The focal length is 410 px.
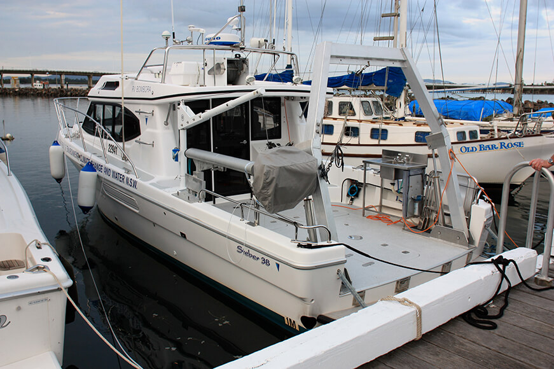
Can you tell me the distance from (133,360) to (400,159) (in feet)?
13.3

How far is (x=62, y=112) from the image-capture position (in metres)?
8.46

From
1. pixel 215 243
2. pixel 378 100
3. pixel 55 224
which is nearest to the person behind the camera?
pixel 215 243

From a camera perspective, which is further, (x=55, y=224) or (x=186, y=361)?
(x=55, y=224)

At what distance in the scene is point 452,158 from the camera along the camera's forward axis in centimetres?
470

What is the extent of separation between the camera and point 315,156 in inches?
151

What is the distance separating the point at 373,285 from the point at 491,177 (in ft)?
30.4

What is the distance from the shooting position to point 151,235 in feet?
19.9

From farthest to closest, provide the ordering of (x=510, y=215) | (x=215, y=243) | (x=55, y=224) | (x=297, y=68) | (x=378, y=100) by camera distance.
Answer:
(x=378, y=100)
(x=510, y=215)
(x=55, y=224)
(x=297, y=68)
(x=215, y=243)

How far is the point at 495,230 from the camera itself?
830 centimetres

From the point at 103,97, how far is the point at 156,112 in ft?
6.67

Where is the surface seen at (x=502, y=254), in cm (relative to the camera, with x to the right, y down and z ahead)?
(191, 59, 345)

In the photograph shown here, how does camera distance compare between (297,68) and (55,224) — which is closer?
(297,68)

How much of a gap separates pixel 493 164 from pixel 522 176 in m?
0.91

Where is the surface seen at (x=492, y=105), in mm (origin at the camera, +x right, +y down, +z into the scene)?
(8843, -3222, 16703)

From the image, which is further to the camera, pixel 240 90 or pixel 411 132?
pixel 411 132

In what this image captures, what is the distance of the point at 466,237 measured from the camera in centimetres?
482

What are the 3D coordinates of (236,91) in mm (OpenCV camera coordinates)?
(-560, -1274, 5605)

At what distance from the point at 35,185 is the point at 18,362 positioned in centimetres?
942

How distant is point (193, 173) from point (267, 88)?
1.64m

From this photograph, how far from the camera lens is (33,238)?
4.22 metres

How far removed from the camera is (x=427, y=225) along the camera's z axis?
5.41 m

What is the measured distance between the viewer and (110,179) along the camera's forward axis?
661 cm
